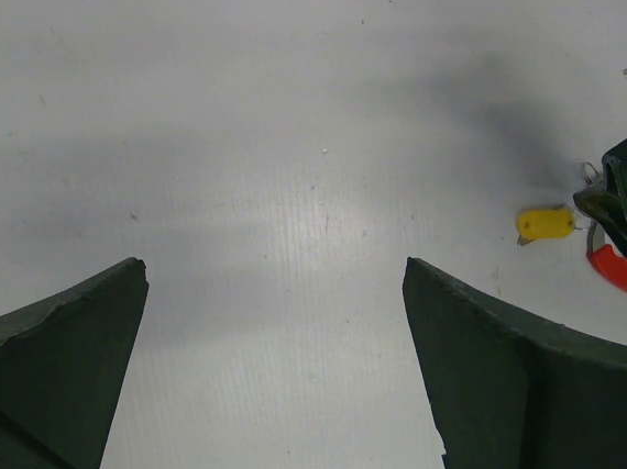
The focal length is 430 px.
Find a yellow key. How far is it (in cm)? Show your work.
Location: (537, 224)
Opposite edges: (544, 209), (547, 237)
Apparent span = √((547 − 544)² + (237 − 209)²) = 28 px
Actual span ≈ 2.2 cm
Distance from the camera = focal length × actual span ÷ apparent span = 430 × 2.2 ÷ 28 = 33.8 cm
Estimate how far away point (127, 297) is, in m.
0.13
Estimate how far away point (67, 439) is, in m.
0.09
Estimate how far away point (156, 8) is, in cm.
27.8
